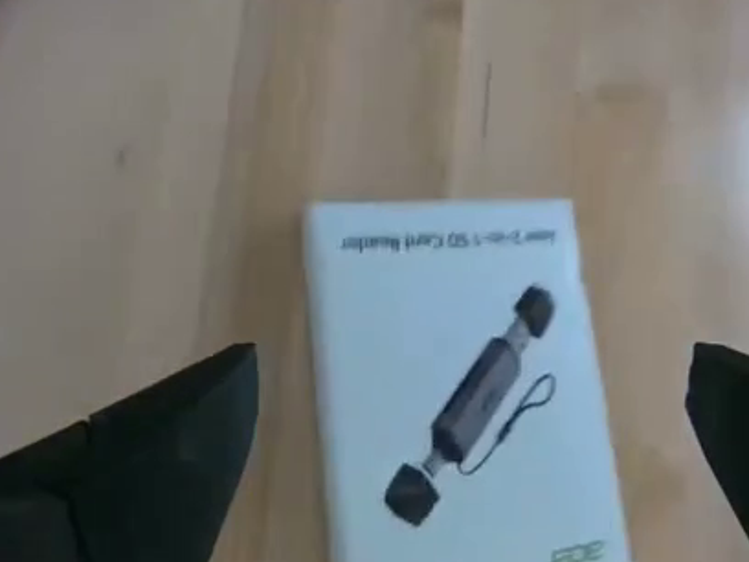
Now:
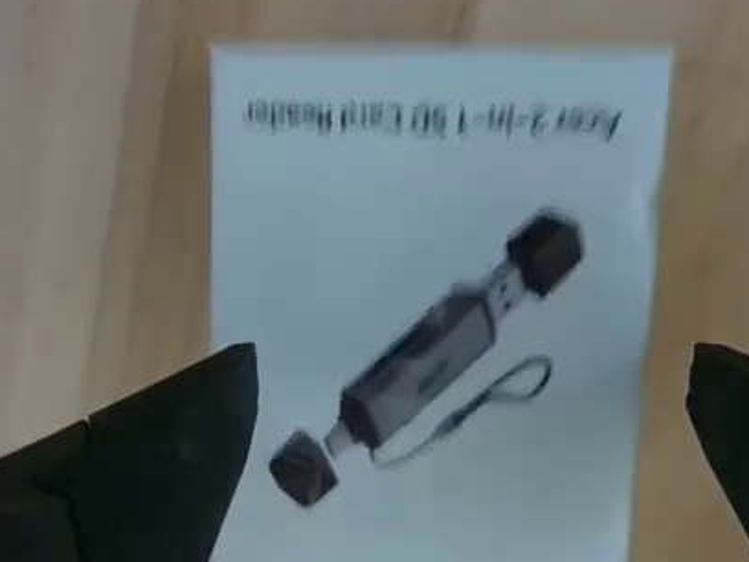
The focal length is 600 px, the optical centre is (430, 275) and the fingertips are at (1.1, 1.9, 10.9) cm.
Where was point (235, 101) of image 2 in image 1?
[332, 236]
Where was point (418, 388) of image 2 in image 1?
[481, 410]
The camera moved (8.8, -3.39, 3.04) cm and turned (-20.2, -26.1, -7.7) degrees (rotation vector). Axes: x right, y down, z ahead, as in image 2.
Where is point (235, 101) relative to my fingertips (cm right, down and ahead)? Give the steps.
In image 1: (332, 236)
Lens distortion: small
With the camera's turn undone = (332, 236) rotated by (20.2, 26.1, 7.7) degrees = (641, 5)
Shift in x = 641 - 235 = 406 px
Pixels from centre = 641 - 430 = 211 px
Depth = (focal length * move right - pixels from centre * move ahead) / shift = (600 * 8.8 - 211 * 3.04) / 406 = (5280 - 641.44) / 406 = 4638.56 / 406 = 11.4 cm
Right of the camera = (x - centre x) * depth / focal length = (235 - 430) * 11.4 / 600 = -3.7 cm
Down from the camera = (y - centre y) * depth / focal length = (101 - 275) * 11.4 / 600 = -3.3 cm
From the fingertips = (right, down, depth) - fingertips = (-3.7, -3.3, 11.4) - (1.1, 1.9, 10.9) = (-4.8, -5.2, 0.5) cm
If I closed now, would that point be between the fingertips? no
